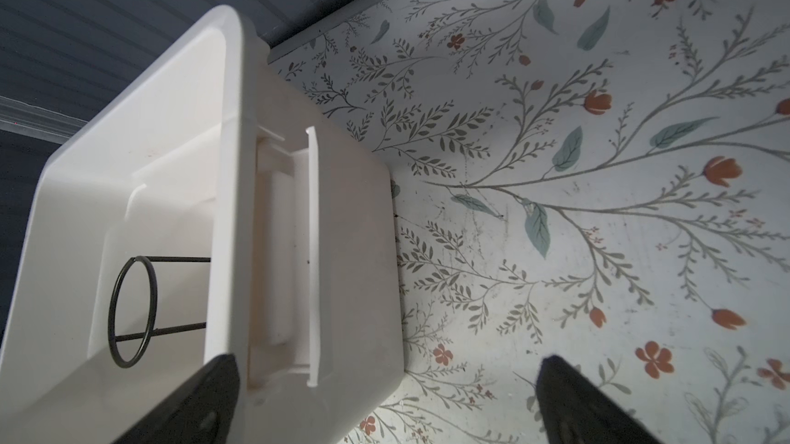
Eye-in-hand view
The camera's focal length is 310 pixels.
[request] What advance is still needed to bring the fingertips level with the white bin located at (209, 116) (centimetres)? Answer in a sentence.
[reply] The forward distance from the fingertips along the tool axis to the white bin is 16.7 cm.
[request] What direction, left or right, puts the gripper in line with the white bin? Answer in a sentence.
[reply] With respect to the fingers, the white bin is located on the left.
[request] Teleop question: on the wrist feed, do I drive up or down to aim at the white bin? Answer in a sentence.
[reply] To aim directly at the white bin, the end effector must shift, in its own camera frame, up.
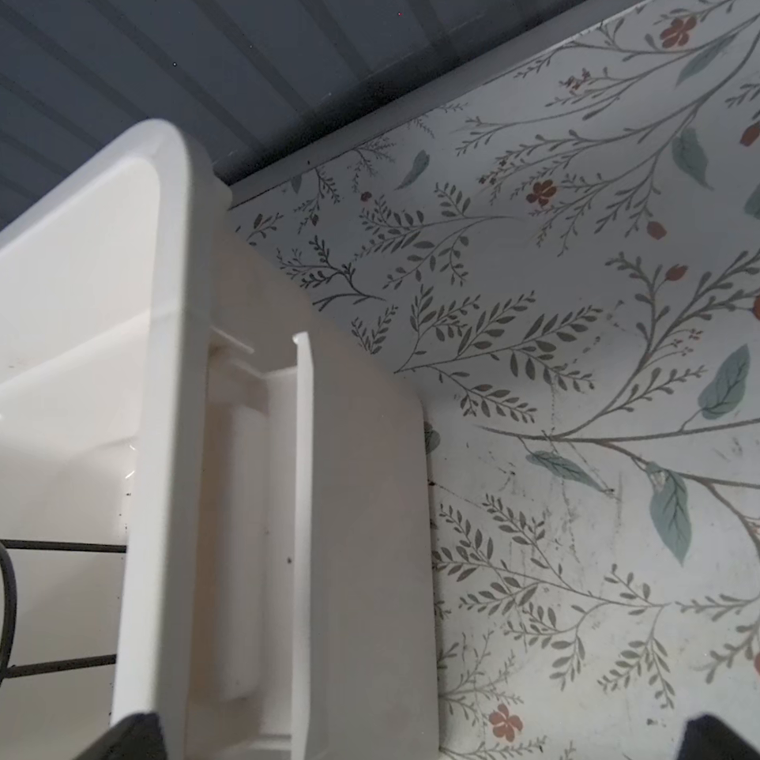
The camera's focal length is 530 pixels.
[request] What advance is still needed to bring the fingertips level with the white bin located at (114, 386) (centimetres)? Answer in a sentence.
[reply] The forward distance from the fingertips along the tool axis to the white bin is 21.6 cm.
[request] What direction, left or right, puts the gripper in line with the white bin? Answer in a sentence.
[reply] With respect to the fingers, the white bin is located on the left.
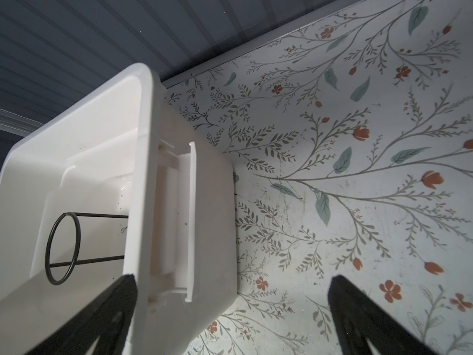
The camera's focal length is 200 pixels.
[request] What advance is still needed to bring the fingertips level with the white bin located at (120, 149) (centimetres)? Answer in a sentence.
[reply] The forward distance from the fingertips along the tool axis to the white bin is 20.2 cm.
[request] What direction, left or right, puts the gripper in line with the white bin? Answer in a sentence.
[reply] With respect to the fingers, the white bin is located on the left.
